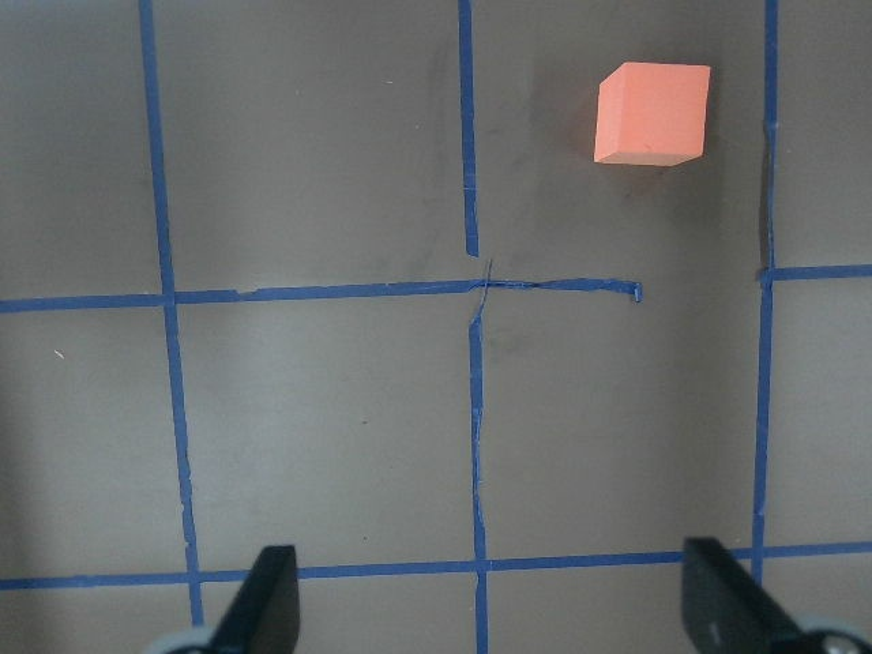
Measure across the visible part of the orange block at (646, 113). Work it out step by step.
Real size ≈ 7.9 cm
Endpoints: (597, 111), (706, 117)
Size in the image = √((706 − 597)² + (117 − 111)²) = 109 px
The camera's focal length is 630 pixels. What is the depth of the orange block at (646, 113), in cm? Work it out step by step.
Distance = focal length × real size / size in the image = 630 × 7.9 / 109 = 45.7 cm
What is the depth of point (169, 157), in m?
0.492
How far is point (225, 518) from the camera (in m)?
0.532
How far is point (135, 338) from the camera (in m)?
0.511
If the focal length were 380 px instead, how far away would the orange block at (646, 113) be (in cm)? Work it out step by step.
Distance = focal length × real size / size in the image = 380 × 7.9 / 109 = 27.5 cm
